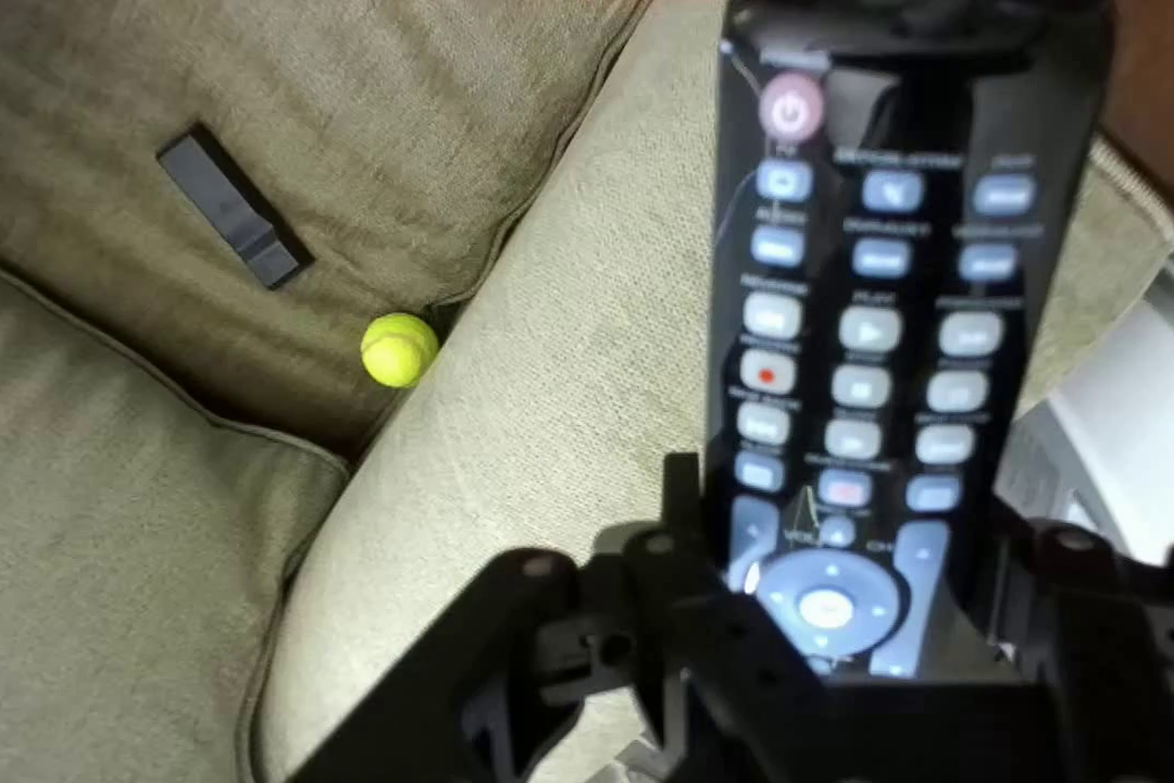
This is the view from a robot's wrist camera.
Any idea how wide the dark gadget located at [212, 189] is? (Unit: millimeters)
Maybe 48 millimeters.
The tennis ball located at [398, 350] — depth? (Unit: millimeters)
Maybe 686 millimeters.
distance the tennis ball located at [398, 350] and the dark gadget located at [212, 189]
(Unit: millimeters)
Somewhere around 189 millimeters.
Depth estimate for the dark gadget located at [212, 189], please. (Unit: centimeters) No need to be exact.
It's roughly 64 centimeters from the lens.
